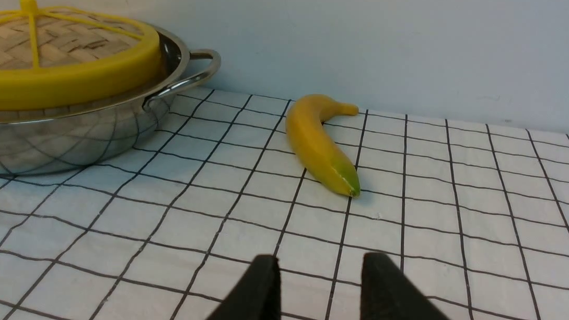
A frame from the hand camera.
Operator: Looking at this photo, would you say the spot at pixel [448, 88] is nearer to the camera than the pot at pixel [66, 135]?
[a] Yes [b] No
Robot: [b]
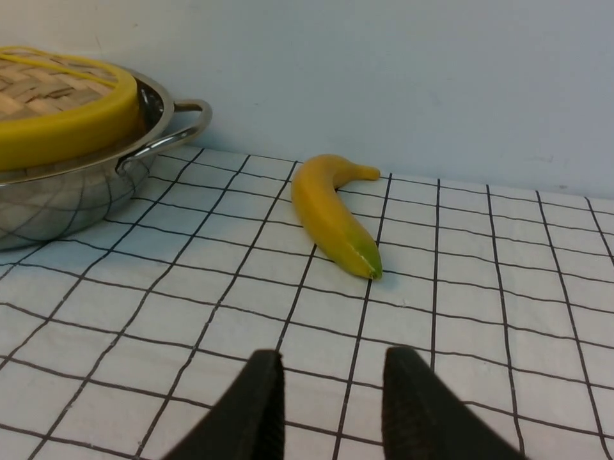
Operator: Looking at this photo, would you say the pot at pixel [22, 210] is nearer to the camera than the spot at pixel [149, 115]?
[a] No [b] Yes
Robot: [b]
